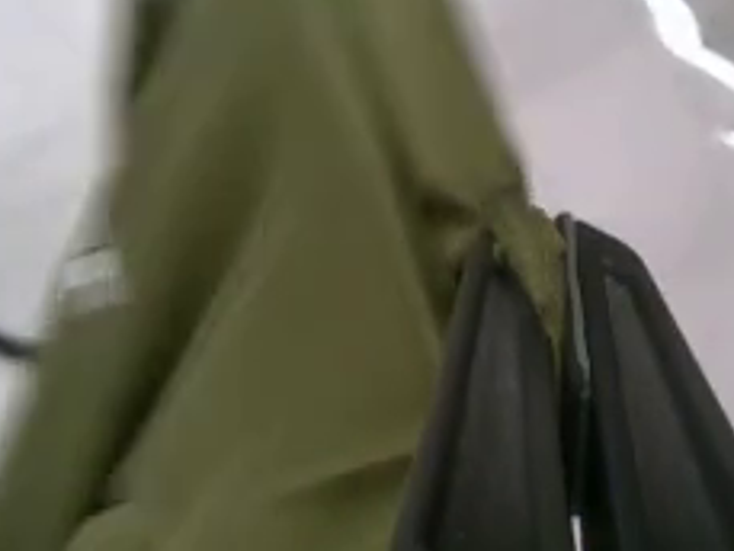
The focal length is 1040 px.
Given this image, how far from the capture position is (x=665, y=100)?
1.463 m

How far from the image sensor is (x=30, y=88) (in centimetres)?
128.6

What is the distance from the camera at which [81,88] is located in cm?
130.3

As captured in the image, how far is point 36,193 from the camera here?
1203 mm

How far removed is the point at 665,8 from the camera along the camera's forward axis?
1.564 meters
